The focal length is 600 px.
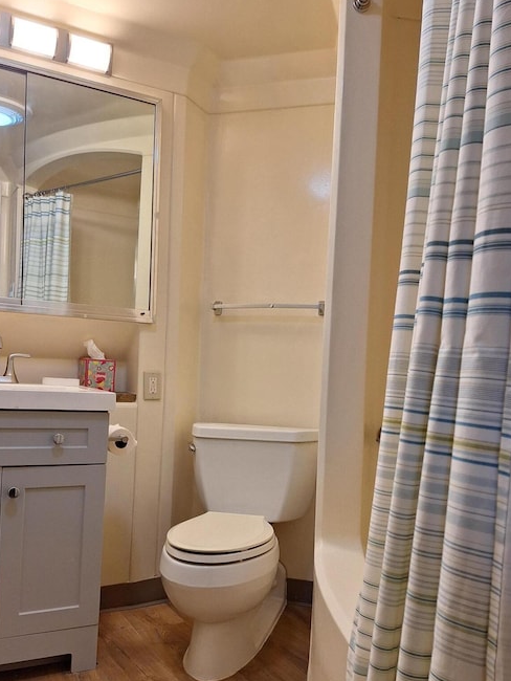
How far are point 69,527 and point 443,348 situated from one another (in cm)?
150

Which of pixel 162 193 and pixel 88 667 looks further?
pixel 162 193

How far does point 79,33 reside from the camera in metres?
2.37

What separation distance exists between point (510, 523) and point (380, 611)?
0.81 feet

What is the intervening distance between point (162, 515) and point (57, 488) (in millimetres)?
687

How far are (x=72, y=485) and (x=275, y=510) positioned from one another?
76 centimetres

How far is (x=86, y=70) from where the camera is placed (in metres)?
2.39

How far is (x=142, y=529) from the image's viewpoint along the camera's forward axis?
2.38m

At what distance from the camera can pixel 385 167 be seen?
183 centimetres

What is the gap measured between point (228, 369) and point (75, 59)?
53.1 inches

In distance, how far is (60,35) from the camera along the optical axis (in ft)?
7.62

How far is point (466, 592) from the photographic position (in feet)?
2.04

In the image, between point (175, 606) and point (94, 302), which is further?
point (94, 302)

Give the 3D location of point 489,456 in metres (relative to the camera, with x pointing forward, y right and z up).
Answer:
(0.64, 0.25, -0.12)

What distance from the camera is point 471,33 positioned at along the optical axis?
30.7 inches

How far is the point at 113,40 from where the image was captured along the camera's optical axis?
7.90 feet

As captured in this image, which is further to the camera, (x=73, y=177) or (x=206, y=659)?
(x=73, y=177)

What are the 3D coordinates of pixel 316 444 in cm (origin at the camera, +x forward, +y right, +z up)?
(229, 24, -40)

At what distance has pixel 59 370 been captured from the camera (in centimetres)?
241

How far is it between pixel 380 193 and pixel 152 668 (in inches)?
64.5

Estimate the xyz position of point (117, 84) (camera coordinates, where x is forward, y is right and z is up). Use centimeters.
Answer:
(245, -55, 102)
